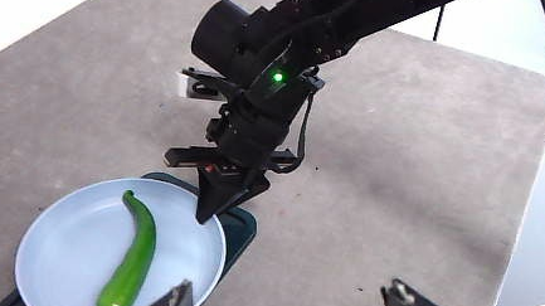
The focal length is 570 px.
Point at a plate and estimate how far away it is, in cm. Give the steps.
Location: (71, 252)
Opposite edges: (18, 287), (219, 221)
Size in pixels = sqrt((219 - 18)**2 + (287 - 221)**2) = 212 px
Real size ~ 20.4 cm
Distance from the camera = focal length * real size / size in pixels = 570 * 20.4 / 212 = 54.8 cm
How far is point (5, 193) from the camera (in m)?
0.67
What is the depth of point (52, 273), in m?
0.58
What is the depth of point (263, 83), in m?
0.49
